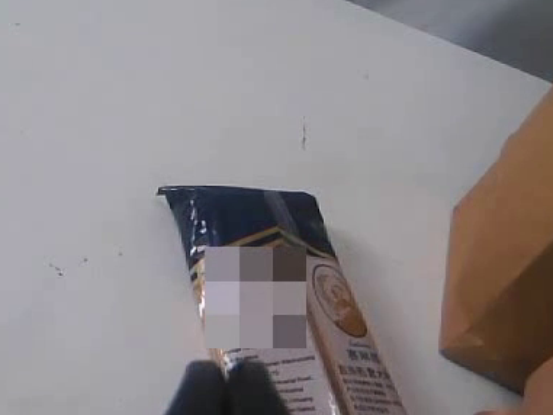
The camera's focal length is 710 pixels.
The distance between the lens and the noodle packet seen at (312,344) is 33.0 centimetres.
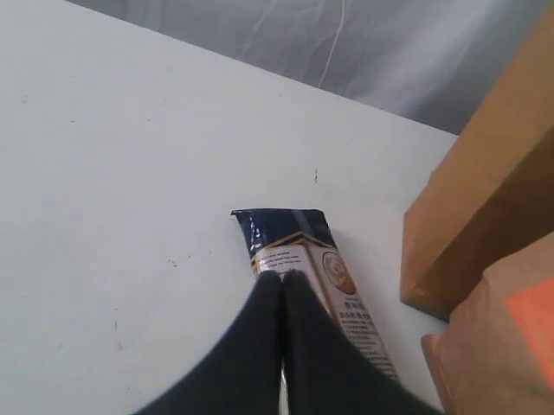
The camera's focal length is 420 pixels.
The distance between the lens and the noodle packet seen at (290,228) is 38.4 centimetres.
